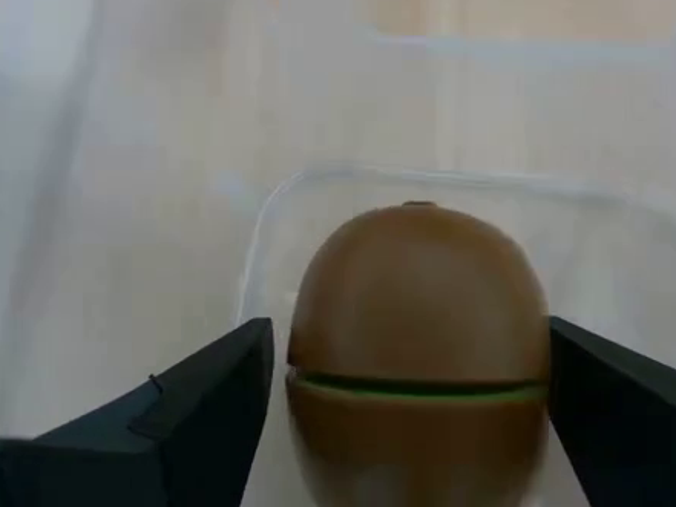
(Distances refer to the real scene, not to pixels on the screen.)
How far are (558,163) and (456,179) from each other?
0.028 m

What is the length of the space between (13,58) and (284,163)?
104 mm

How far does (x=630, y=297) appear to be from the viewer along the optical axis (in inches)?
4.83

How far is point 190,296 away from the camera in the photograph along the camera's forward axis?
0.141 metres

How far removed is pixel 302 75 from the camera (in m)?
0.151

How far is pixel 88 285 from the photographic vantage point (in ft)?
0.482

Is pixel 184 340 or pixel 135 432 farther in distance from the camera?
pixel 184 340

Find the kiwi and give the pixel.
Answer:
(416,357)

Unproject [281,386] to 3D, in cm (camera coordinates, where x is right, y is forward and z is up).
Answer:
(-1.5, 13.1, -3.5)

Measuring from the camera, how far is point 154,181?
151 mm

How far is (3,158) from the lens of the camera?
16.1 centimetres

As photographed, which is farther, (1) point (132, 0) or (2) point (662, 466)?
(1) point (132, 0)

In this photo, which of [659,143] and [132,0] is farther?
[132,0]

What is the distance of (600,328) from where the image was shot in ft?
0.401

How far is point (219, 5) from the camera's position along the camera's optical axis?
0.528 ft

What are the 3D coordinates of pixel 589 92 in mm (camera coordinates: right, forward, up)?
(71, 136, 45)

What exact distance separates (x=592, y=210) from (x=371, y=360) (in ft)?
0.262

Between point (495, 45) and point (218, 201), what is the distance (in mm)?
93
